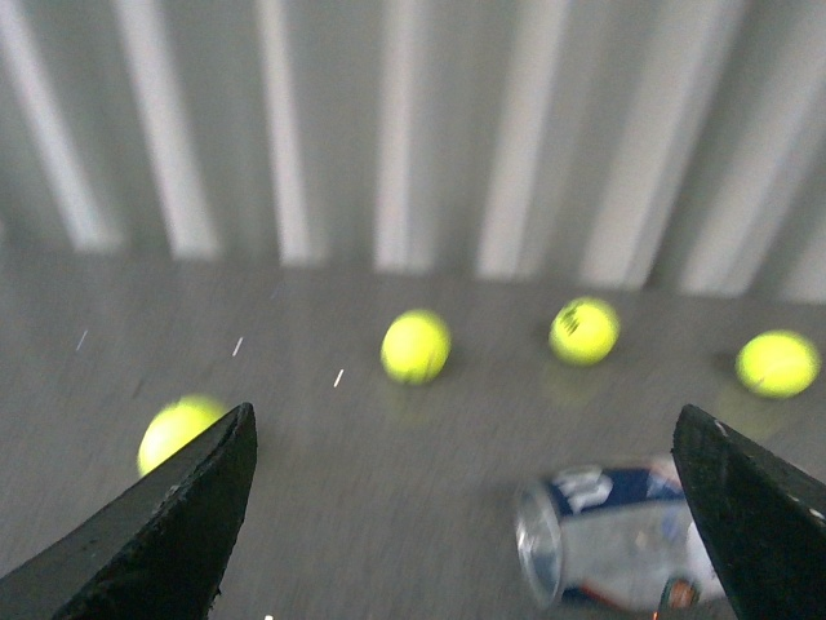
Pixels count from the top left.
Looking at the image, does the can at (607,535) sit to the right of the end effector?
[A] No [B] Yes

B

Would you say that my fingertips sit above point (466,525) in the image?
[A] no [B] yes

B

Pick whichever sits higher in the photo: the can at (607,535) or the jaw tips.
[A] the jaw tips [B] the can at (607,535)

A

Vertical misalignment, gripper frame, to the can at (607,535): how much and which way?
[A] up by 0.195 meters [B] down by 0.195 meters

B

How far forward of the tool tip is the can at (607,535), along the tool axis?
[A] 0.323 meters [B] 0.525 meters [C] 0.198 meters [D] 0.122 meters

D

